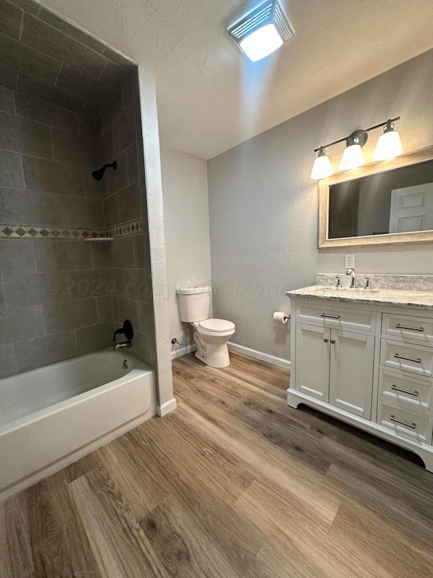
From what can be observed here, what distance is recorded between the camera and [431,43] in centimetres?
127

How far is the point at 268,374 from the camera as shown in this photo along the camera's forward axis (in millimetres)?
2164

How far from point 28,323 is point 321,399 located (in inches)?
86.4

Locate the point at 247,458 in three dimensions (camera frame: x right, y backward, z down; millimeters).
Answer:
(177, -1280, 973)

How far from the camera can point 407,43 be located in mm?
1271

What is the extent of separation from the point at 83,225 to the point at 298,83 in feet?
6.39

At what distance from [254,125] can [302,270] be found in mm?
1397

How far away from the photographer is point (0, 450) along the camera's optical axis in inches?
41.4

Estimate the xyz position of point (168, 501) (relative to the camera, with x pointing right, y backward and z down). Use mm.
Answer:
(-228, -1065, 1018)

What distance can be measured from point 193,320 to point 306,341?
4.18 ft

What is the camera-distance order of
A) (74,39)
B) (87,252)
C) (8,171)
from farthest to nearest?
(87,252) > (8,171) > (74,39)

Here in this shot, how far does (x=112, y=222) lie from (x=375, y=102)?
2128 mm

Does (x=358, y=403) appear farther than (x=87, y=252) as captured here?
No

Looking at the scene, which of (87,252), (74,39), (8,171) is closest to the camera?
(74,39)

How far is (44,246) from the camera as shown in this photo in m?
1.70

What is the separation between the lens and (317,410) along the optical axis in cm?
166

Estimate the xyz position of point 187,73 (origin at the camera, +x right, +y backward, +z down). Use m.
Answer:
(-0.19, -1.45, -1.40)

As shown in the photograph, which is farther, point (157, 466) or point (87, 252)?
point (87, 252)

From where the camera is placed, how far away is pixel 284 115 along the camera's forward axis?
1.90m

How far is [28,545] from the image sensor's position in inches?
35.9

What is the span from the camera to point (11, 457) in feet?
3.56

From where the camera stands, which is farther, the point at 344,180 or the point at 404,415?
the point at 344,180

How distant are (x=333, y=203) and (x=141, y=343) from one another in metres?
1.89
